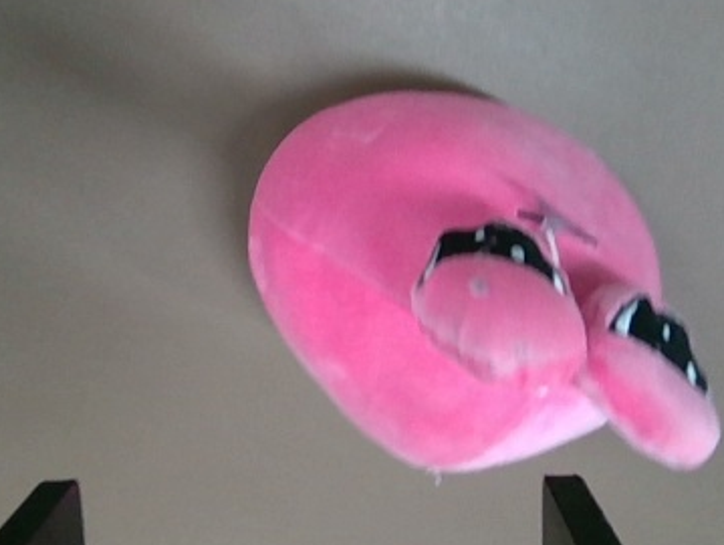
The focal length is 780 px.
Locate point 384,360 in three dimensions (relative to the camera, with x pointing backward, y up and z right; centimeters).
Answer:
(-28.7, -3.1, 0.8)

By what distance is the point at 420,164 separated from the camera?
28.4 centimetres

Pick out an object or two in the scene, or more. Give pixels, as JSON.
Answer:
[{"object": "toy", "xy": [424, 265]}]

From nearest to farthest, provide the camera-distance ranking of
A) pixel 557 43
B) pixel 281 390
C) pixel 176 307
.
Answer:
pixel 557 43 < pixel 176 307 < pixel 281 390

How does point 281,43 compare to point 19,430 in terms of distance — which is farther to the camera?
point 19,430

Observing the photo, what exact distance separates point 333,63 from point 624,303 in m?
0.18

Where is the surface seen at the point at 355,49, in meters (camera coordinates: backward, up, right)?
(-0.362, 0.106, -0.003)

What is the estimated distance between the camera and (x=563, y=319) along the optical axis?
8.68 inches

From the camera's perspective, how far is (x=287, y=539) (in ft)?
1.56

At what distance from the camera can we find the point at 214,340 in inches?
16.40

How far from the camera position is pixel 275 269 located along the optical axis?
1.044ft

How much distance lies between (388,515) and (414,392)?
0.21 m

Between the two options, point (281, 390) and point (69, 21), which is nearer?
point (69, 21)

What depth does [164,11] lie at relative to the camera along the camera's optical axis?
34.7cm

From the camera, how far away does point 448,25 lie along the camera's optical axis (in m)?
0.36

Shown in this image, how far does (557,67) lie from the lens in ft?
1.23

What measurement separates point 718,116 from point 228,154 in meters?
0.25

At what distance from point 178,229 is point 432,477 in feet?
0.69
